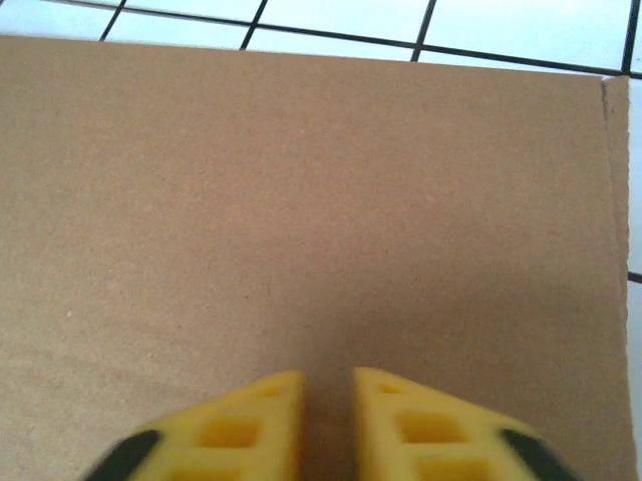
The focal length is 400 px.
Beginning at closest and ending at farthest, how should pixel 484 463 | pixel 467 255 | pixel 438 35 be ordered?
pixel 484 463, pixel 467 255, pixel 438 35

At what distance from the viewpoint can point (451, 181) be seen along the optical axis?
0.118m

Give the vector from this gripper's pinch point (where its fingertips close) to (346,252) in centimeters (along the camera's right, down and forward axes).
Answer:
(0.5, -3.2, 2.3)

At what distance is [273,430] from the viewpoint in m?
0.064

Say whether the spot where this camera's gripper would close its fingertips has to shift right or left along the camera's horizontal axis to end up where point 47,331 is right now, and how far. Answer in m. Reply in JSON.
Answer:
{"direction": "left", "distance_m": 0.083}

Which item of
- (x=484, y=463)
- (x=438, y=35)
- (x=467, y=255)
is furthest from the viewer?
(x=438, y=35)

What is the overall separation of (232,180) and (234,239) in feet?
0.071

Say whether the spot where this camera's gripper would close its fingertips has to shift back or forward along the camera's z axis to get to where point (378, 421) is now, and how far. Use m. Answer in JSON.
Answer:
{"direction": "back", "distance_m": 0.027}

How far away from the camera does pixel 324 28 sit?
0.746 feet

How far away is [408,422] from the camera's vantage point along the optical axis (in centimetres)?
7.0

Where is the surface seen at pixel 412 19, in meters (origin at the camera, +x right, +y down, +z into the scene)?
(0.051, -0.126, 0.219)

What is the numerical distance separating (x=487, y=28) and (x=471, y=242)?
156 millimetres

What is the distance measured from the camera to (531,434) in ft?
0.202

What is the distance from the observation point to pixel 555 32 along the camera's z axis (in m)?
0.202

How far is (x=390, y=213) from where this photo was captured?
117 mm

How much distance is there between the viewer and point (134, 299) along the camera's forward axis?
0.382ft

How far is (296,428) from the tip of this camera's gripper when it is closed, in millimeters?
21

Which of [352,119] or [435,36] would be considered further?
[435,36]

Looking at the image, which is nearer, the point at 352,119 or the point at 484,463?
the point at 484,463

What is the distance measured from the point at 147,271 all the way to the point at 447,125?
0.337 feet

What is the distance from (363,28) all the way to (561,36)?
0.102 metres

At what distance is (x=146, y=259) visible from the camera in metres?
0.121

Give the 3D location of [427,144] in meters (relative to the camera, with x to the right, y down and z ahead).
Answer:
(0.033, -0.031, 0.122)

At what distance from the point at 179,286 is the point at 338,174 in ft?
0.193

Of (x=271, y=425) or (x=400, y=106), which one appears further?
(x=400, y=106)

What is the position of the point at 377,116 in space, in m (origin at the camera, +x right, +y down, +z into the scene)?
(0.019, -0.042, 0.130)

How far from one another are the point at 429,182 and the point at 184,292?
0.079 meters
